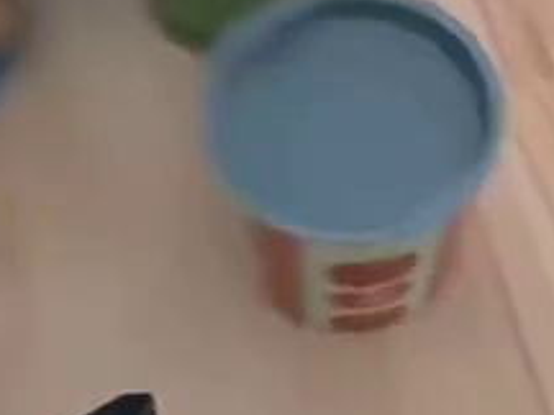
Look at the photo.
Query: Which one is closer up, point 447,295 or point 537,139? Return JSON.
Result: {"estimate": "point 447,295"}
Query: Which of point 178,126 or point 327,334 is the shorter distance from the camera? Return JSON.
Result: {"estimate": "point 327,334"}
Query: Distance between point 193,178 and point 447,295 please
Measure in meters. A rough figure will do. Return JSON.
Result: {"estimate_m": 0.08}
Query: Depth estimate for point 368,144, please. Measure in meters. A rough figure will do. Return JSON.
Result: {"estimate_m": 0.18}
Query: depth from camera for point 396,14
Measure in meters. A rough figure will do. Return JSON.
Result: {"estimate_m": 0.19}
